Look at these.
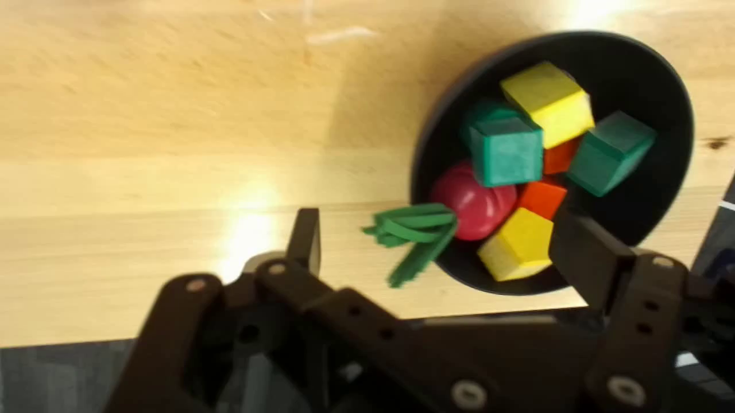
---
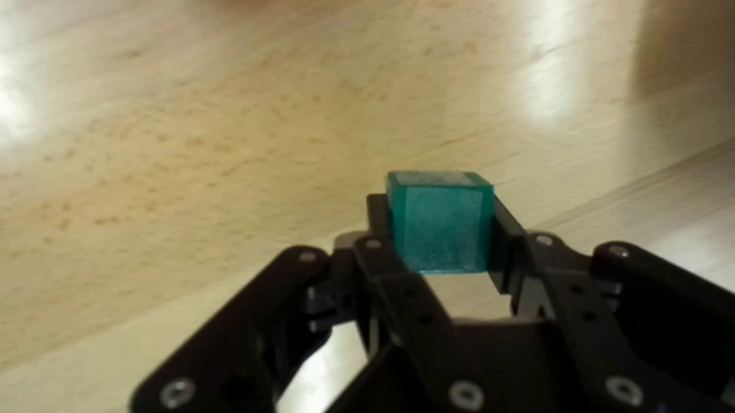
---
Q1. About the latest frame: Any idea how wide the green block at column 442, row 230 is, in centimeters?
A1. The green block at column 442, row 230 measures 3.4 cm across.

